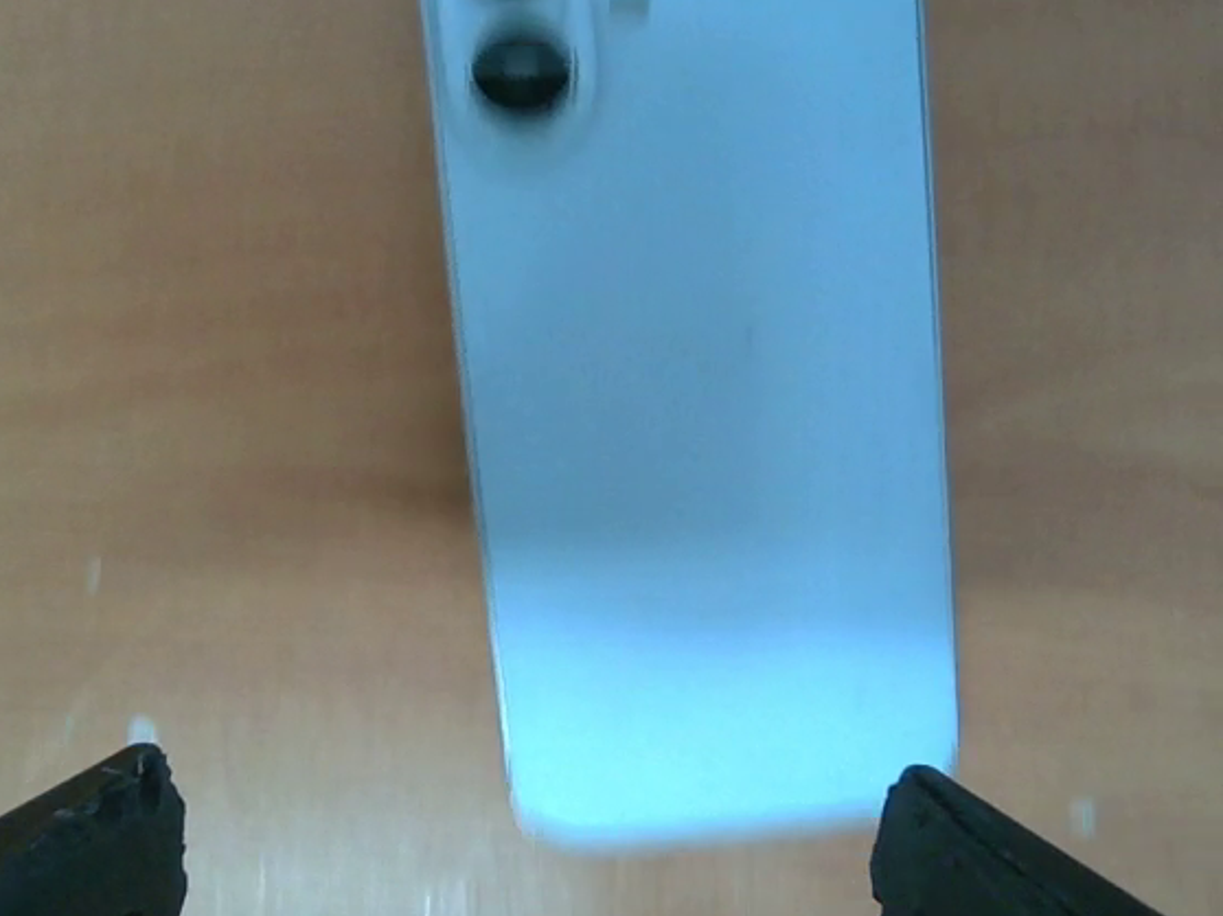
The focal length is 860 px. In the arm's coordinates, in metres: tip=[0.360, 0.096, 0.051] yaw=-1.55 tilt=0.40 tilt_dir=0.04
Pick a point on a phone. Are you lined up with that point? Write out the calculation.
Phone: pixel (684, 163)
Spot straight below the gripper: (537, 686)
Error right in the image ~ 0.023 m
Error up in the image ~ 0.078 m
Image right, in the arm's axes = (cos(yaw), sin(yaw)) = (cos(-1.55), sin(-1.55)) = (0.021, -1.000)
Image up, in the arm's axes = (-sin(yaw), cos(yaw)) = (1.000, 0.021)
Move = error right * image right + error up * image up = 0.023 * (0.021, -1.000) + 0.078 * (1.000, 0.021) = (0.078, -0.021) m
Target = tip + move = (0.360, 0.096) + (0.078, -0.021) = (0.438, 0.075) m
Length of the move = sqrt(0.078**2 + (-0.021)**2) = 0.081 m
Lined up (within 0.02 m)? 0.081 >= 0.02, so no
